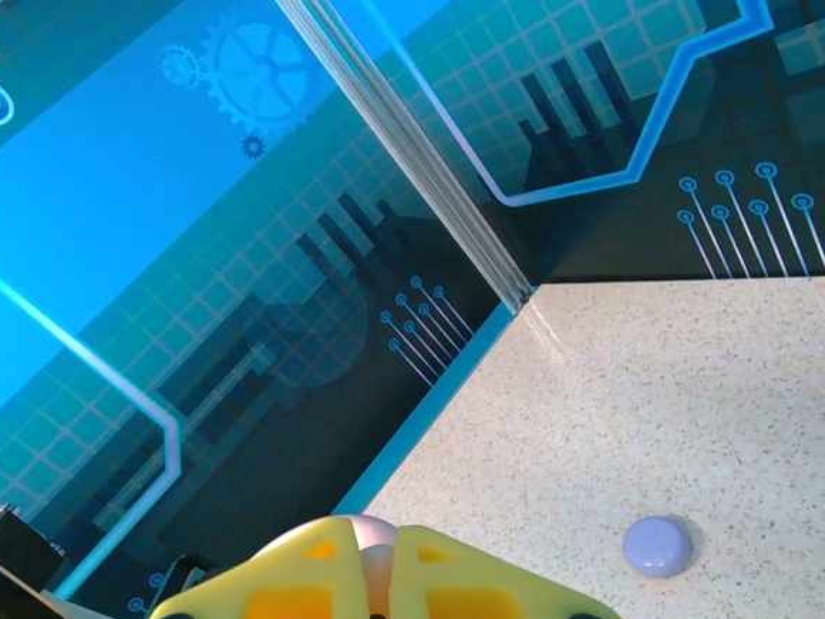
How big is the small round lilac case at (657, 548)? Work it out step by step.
Physical span ≈ 4.6 cm
Edge pixels: (657, 517), (657, 577)
Span in the image = 577 - 517 = 60 px
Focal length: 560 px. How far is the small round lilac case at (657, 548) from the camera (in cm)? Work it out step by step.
Distance = focal length × physical span / span in the image = 560 × 4.6 / 60 = 42.9 cm
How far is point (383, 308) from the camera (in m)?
0.82
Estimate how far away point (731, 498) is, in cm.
44.0
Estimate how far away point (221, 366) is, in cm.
71.9
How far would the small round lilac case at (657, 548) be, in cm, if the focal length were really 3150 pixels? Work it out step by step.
Distance = focal length × physical span / span in the image = 3150 × 4.6 / 60 = 241.5 cm
